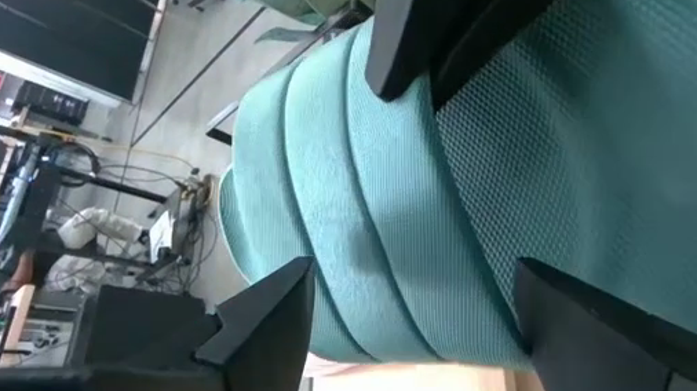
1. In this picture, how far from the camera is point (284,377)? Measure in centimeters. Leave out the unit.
8.2
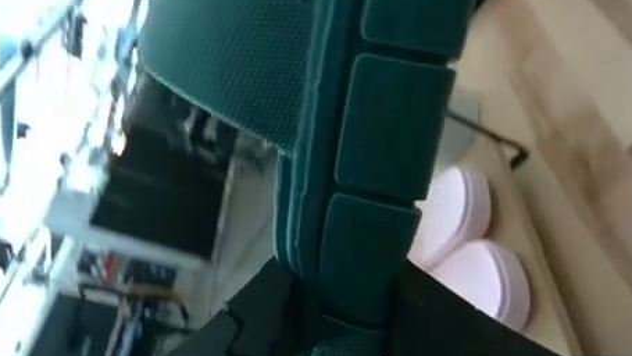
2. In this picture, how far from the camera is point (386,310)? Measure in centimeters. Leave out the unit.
8.8
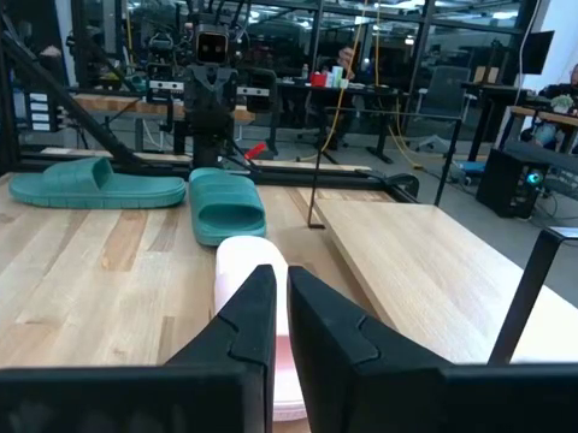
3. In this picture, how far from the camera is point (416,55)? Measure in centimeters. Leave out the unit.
462.0
